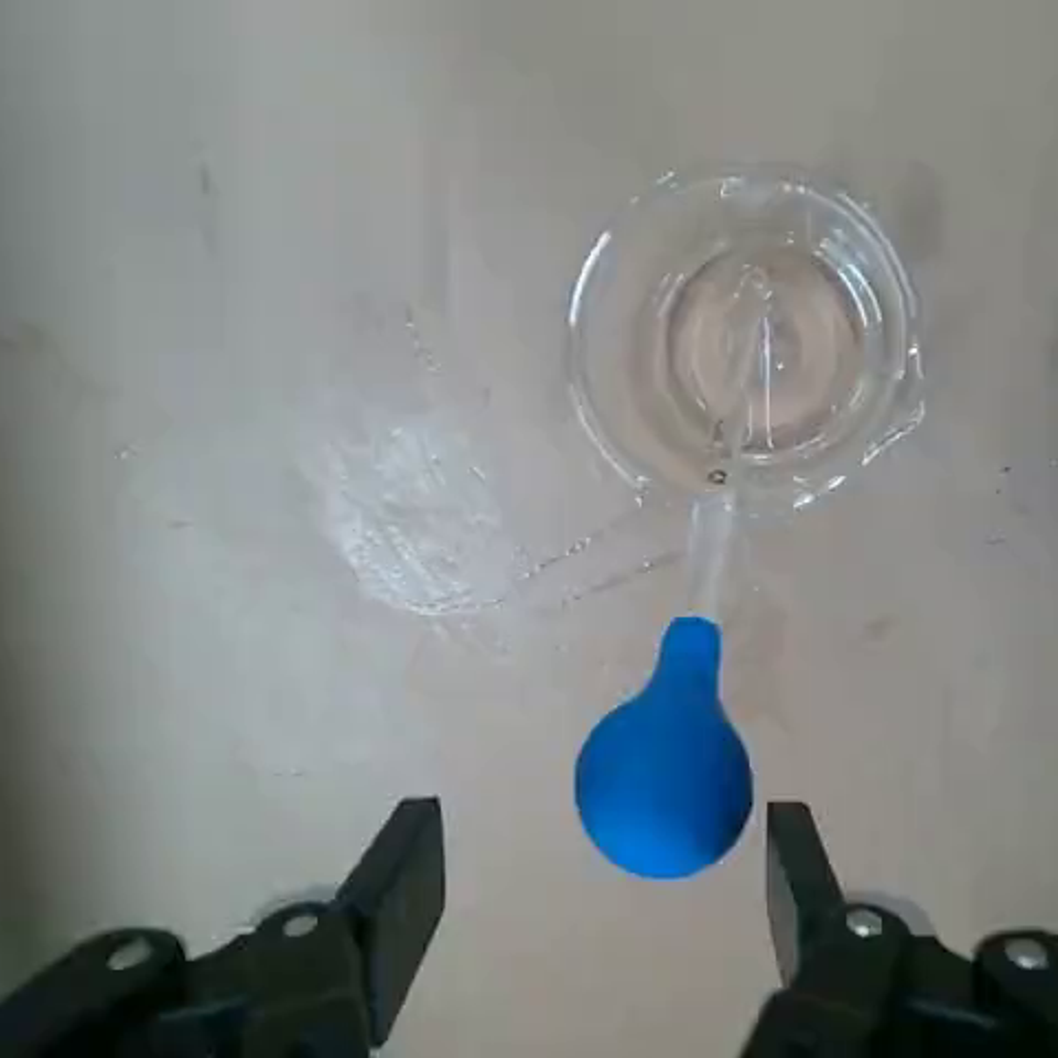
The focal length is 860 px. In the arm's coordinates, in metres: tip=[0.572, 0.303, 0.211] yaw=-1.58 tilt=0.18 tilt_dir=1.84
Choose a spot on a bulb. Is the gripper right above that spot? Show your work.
Bulb: pixel (664, 776)
Where the gripper would land: (608, 831)
Error right in the picture ≈ 0.011 m
Error up in the picture ≈ 0.013 m
Picture right, in the arm's axes = (cos(yaw), sin(yaw)) = (cos(-1.58), sin(-1.58)) = (-0.009, -1.000)
Picture up, in the arm's axes = (-sin(yaw), cos(yaw)) = (1.000, -0.009)
Move = error right × picture right + error up × picture up = 0.011 × (-0.009, -1.000) + 0.013 × (1.000, -0.009) = (0.013, -0.011) m
Target = tip + move = (0.572, 0.303) + (0.013, -0.011) = (0.585, 0.292) m
Length of the move = √(0.013² + (-0.011)²) = 0.017 m
Lined up (within 0.02 m)? 0.017 < 0.02, so yes
